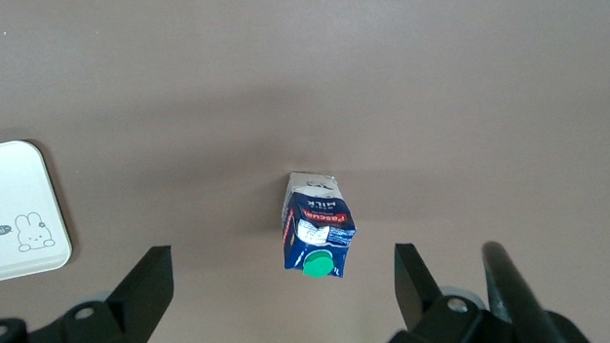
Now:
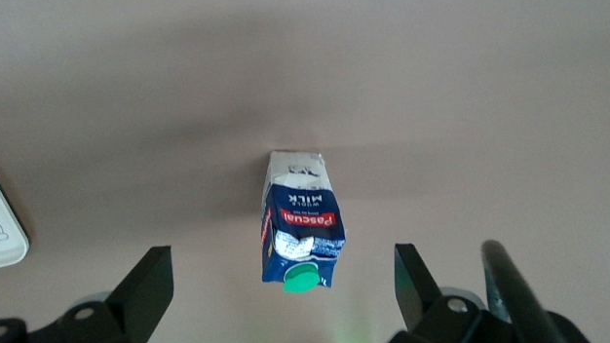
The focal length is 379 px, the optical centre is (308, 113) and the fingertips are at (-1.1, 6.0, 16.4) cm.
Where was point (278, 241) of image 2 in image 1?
[300, 228]
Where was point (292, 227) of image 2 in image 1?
[311, 220]
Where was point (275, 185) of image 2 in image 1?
[296, 193]
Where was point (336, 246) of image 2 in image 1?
[348, 234]
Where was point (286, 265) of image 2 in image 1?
[306, 250]
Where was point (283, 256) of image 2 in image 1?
[304, 241]
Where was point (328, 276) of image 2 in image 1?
[341, 265]
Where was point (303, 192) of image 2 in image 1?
[319, 199]
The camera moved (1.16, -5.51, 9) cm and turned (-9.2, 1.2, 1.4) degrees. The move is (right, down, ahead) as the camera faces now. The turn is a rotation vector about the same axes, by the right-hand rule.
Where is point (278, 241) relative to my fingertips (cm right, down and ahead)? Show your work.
Match in image 1: (300, 228)
Lens distortion: small
Corrected for the turn = (300, 228) rotated by (9.2, -1.2, -1.4) degrees = (294, 164)
Parallax in y = 164 - 241 = -77 px
Pixels from centre = 164 - 113 = 51 px
Depth = (focal length · move down - pixels from centre · move ahead) / parallax = (379 · (-5.51) - 51 · 9) / (-77) = (-2088.29 - 459) / (-77) = -2547.29 / (-77) = 33.1 cm
Right of the camera = (x - centre x) · depth / focal length = (278 - 308) · 33.1 / 379 = -2.6 cm
Down from the camera = (y - centre y) · depth / focal length = (241 - 113) · 33.1 / 379 = 11.2 cm
From the fingertips = (right, down, depth) - fingertips = (-2.6, 11.2, 33.1) - (-1.1, 6.0, 16.4) = (-1.5, 5.2, 16.7) cm
Between the fingers? no
